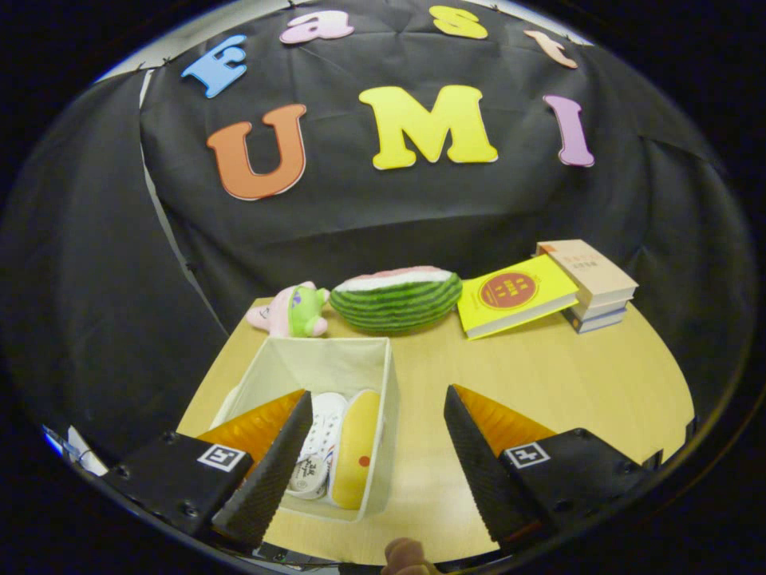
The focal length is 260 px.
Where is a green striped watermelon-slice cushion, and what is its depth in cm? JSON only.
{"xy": [397, 298], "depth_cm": 49.5}
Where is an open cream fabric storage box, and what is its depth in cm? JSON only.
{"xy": [369, 355], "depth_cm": 34.1}
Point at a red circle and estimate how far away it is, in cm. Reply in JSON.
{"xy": [515, 294], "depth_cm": 52.1}
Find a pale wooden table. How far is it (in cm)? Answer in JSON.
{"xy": [561, 375], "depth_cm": 37.5}
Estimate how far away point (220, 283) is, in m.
0.827
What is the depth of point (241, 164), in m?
0.593
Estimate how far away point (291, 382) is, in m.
0.396
